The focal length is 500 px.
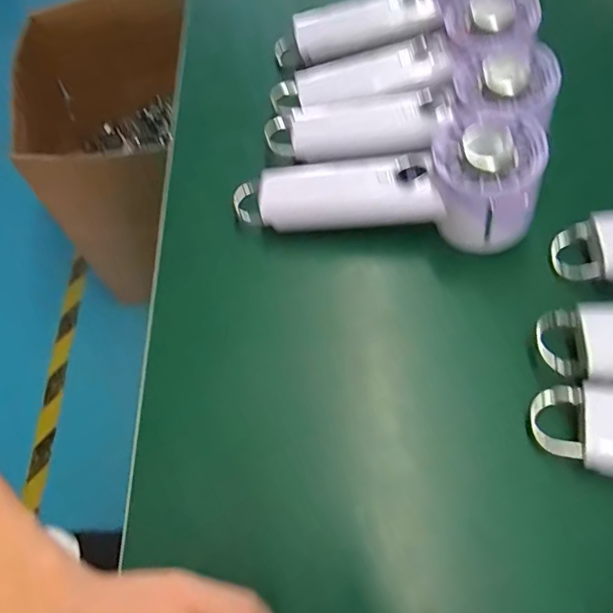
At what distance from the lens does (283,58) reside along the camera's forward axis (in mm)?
445

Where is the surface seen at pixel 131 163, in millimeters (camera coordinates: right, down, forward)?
(-315, -257, 899)

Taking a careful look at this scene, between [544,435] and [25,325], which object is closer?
[544,435]

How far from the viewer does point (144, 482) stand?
437 mm

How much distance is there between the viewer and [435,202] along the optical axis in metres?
0.312

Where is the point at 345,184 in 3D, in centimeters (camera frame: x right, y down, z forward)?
(2.6, -8.1, 33.1)

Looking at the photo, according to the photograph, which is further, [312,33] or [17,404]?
[17,404]

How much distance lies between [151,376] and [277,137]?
0.768 ft

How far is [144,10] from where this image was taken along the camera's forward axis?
1.057 metres

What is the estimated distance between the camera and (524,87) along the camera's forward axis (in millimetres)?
314

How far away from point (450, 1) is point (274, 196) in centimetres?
20.1

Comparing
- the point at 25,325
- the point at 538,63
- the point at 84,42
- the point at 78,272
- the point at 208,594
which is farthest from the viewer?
the point at 25,325

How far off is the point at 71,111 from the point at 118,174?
401mm

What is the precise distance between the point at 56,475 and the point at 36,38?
35.93 inches

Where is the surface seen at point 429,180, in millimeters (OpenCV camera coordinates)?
(76, -78, 309)

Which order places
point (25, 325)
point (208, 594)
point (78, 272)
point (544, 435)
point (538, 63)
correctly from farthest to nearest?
1. point (25, 325)
2. point (78, 272)
3. point (538, 63)
4. point (544, 435)
5. point (208, 594)

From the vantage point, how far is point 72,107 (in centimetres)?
116.9

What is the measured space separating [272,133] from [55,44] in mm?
958

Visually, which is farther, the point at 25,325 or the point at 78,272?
the point at 25,325

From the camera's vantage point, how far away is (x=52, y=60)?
3.576 feet

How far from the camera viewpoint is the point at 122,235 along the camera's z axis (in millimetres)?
991

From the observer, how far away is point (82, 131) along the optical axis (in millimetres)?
1219

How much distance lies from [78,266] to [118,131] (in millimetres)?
359
